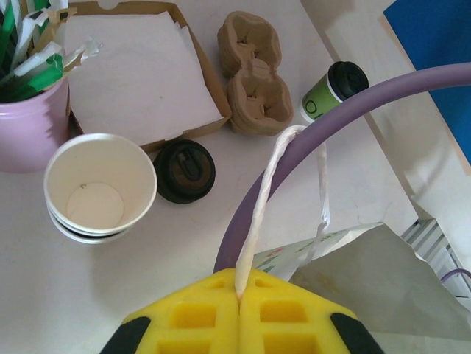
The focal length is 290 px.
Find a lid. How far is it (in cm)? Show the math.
Position in the image: (185, 169)
Edges: (180, 140), (189, 202)
Size in pixels = √((189 − 180)² + (202 − 140)²) = 63 px
True size ≈ 8.8 cm
Distance from the camera = focal length × true size ÷ size in pixels = 290 × 8.8 ÷ 63 = 40.5 cm
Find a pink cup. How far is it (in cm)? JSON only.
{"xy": [33, 123], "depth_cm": 26.1}
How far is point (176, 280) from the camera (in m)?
0.393
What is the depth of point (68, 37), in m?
0.389
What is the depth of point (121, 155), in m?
0.281
